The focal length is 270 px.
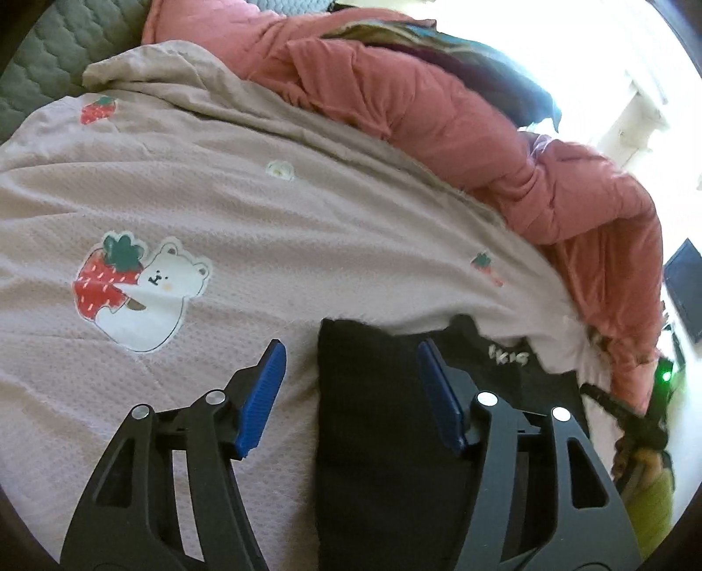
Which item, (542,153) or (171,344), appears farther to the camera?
(542,153)

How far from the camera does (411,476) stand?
12.4 cm

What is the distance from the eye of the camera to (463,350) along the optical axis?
0.751 ft

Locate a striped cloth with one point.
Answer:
(461,48)

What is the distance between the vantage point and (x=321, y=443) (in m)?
0.133

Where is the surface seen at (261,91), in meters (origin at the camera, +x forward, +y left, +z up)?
(0.299, 0.125, 0.266)

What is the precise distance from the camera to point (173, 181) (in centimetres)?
17.8

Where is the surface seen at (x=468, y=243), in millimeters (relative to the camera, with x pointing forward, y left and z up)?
(372, -176, 55)

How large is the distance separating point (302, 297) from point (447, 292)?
0.164m

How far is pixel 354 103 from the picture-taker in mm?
310

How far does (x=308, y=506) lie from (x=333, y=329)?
11.2 centimetres

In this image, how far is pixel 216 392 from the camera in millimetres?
74

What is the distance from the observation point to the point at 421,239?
1.042 ft

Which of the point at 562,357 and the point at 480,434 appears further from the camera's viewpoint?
the point at 562,357

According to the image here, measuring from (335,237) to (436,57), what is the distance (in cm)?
40.9

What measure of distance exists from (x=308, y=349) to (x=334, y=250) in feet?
0.297

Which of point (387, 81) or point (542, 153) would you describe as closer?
point (387, 81)

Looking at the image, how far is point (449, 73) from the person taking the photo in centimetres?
35.5
